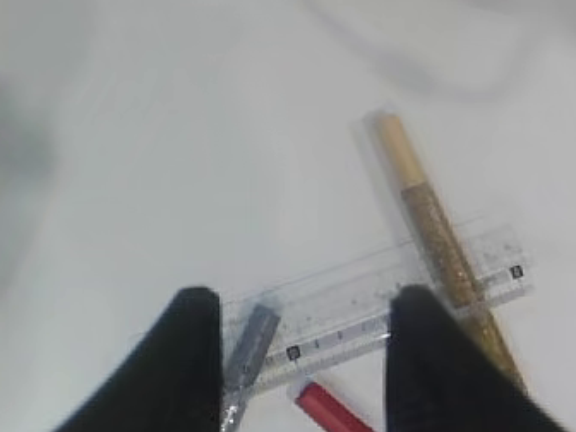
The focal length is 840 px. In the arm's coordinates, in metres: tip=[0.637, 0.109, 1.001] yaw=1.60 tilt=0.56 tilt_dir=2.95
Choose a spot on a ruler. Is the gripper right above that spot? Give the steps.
Ruler: pixel (333, 312)
Where the gripper would land: (220, 297)
Offset right in the image ≈ 0.047 m
Offset up in the image ≈ -0.006 m
Image right, in the arm's axes = (cos(yaw), sin(yaw)) = (cos(1.60), sin(1.60)) = (-0.029, 1.000)
Image up, in the arm's axes = (-sin(yaw), cos(yaw)) = (-1.000, -0.029)
Move = offset right * image right + offset up * image up = 0.047 * (-0.029, 1.000) + (-0.006) * (-1.000, -0.029) = (0.005, 0.047) m
Target = tip + move = (0.637, 0.109) + (0.005, 0.047) = (0.642, 0.156) m
Length of the move = sqrt(0.005^2 + 0.047^2) = 0.047 m
Lined up (within 0.02 m)? 0.047 >= 0.02, so no
